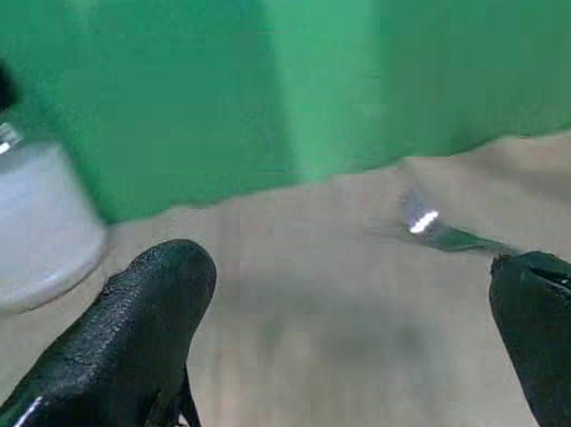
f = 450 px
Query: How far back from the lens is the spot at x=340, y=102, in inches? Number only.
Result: 14.1
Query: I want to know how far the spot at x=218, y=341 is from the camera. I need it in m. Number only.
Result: 0.265
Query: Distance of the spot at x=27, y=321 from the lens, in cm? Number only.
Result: 31.5
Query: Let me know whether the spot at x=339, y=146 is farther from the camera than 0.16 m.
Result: yes
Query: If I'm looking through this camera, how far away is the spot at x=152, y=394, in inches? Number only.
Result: 2.9
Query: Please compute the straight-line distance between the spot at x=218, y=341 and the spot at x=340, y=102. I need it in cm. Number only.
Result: 20.8
